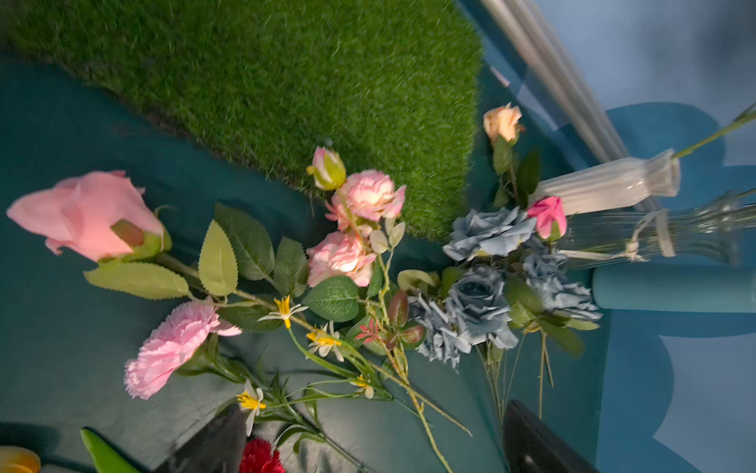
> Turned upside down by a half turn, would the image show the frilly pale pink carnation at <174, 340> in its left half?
No
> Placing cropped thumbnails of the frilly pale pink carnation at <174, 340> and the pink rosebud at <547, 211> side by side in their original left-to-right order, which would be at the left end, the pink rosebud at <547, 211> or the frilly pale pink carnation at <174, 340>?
The frilly pale pink carnation
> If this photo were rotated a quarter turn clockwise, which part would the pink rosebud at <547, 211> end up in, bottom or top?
Bottom
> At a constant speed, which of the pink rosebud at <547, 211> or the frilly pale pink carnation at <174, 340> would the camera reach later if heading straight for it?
The pink rosebud
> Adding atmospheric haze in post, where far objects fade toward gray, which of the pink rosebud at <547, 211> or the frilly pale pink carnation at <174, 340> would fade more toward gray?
The pink rosebud
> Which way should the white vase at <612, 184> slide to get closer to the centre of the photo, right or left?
Left
